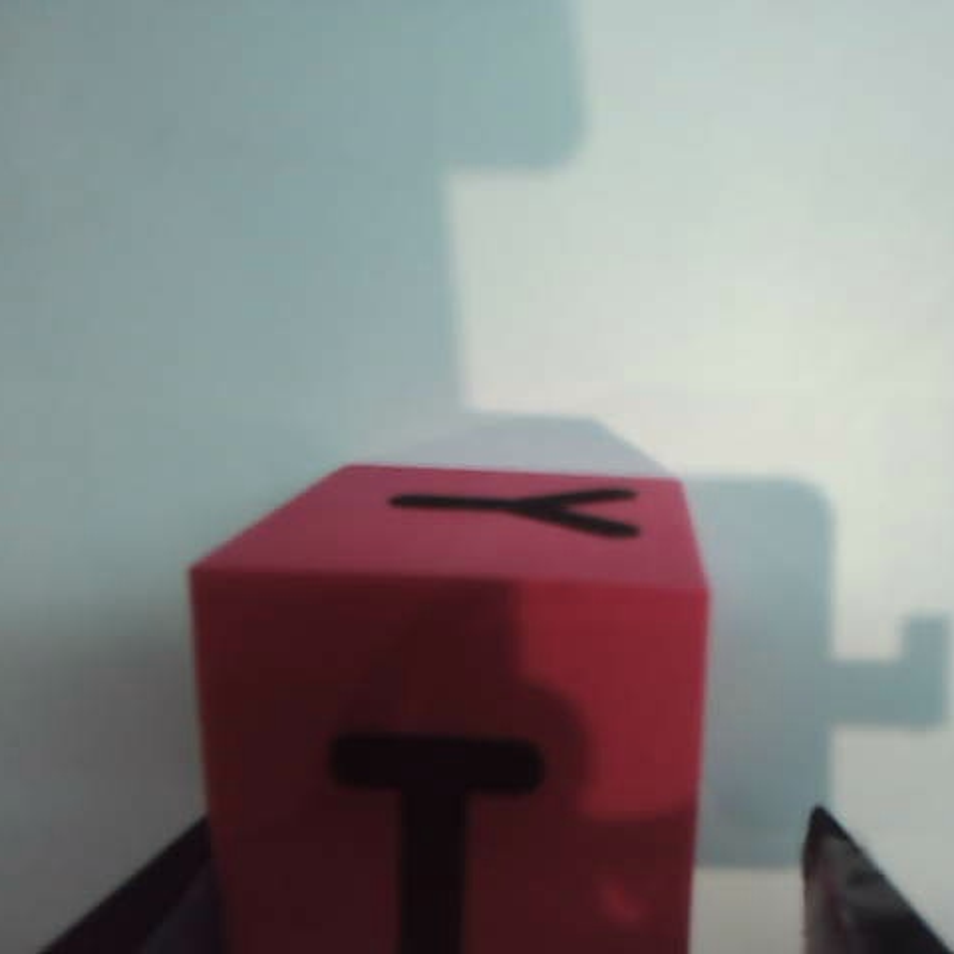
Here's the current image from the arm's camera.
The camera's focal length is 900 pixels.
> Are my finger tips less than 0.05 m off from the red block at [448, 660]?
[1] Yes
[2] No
1
